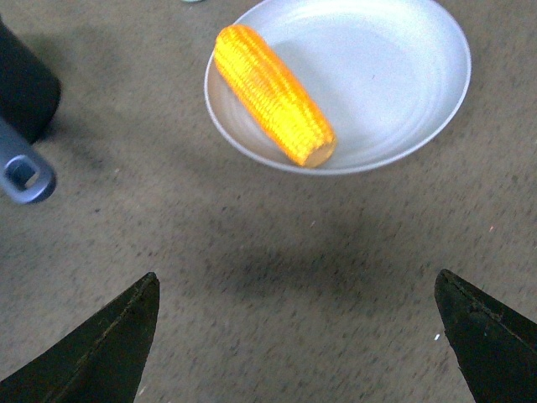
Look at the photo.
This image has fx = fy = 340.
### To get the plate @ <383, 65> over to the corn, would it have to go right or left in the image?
Left.

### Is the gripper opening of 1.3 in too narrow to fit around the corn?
Yes.

